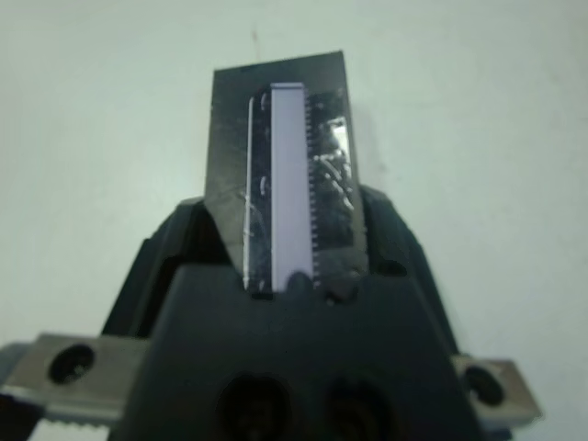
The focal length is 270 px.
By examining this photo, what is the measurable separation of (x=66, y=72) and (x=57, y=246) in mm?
102

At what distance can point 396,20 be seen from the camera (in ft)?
0.44

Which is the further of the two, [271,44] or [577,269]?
[271,44]

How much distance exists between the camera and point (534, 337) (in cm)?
9.1

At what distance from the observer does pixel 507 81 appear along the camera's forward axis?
11.8 centimetres

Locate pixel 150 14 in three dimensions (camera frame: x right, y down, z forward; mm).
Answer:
(-75, -119, 153)

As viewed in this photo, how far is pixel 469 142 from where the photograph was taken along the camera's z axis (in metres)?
0.11

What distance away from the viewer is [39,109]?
5.63 inches

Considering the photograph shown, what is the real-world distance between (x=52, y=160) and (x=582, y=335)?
233mm

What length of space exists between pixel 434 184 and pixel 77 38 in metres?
0.21

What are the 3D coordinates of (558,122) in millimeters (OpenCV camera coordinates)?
(117, -42, 110)

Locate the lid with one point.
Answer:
(288, 157)

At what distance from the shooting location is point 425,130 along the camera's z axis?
115 millimetres

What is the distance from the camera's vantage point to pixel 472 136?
0.368 ft

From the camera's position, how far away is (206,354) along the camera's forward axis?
4.4 cm

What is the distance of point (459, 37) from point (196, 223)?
0.15 metres

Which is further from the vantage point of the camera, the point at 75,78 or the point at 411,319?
the point at 75,78

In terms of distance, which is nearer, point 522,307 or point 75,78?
point 522,307
